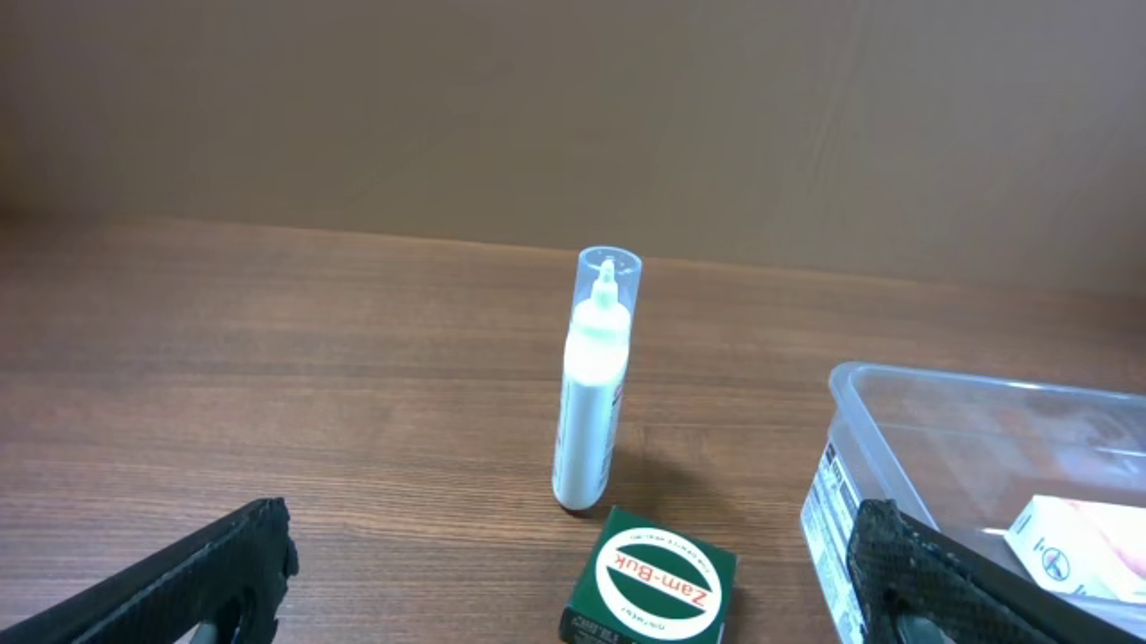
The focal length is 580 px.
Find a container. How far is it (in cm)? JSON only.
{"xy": [957, 444], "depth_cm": 30.8}
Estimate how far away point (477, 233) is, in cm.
62.4
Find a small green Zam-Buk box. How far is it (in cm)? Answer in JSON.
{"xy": [654, 587], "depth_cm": 25.4}
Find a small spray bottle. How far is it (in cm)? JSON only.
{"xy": [595, 340], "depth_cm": 27.2}
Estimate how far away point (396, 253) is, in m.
0.584
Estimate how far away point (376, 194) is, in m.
0.600
